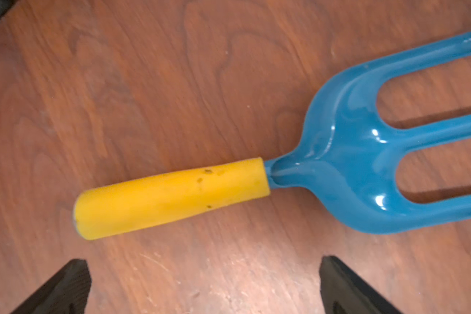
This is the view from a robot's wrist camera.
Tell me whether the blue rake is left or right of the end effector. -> right
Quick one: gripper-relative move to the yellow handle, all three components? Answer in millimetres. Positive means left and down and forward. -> (+19, -8, +31)
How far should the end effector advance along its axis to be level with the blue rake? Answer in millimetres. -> 32
